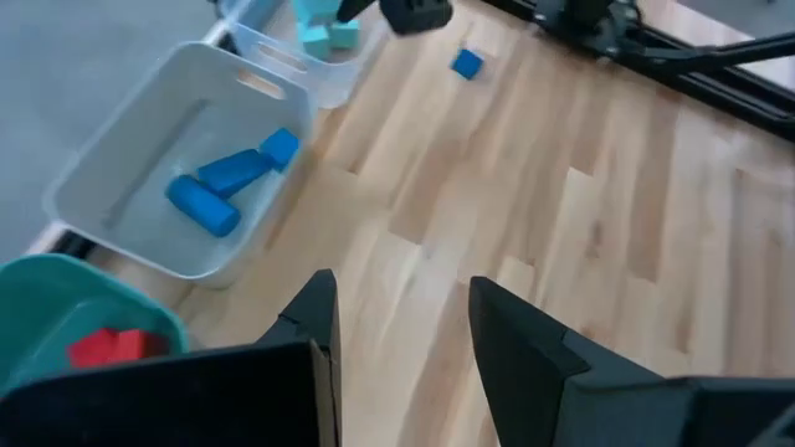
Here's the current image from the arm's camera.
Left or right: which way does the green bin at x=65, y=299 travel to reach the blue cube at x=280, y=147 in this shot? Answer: right
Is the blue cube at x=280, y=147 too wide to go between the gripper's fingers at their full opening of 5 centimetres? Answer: no
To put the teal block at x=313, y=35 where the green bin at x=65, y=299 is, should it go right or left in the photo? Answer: left
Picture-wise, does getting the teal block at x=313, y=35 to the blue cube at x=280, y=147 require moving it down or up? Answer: down
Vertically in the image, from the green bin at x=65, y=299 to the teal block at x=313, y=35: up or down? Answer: up
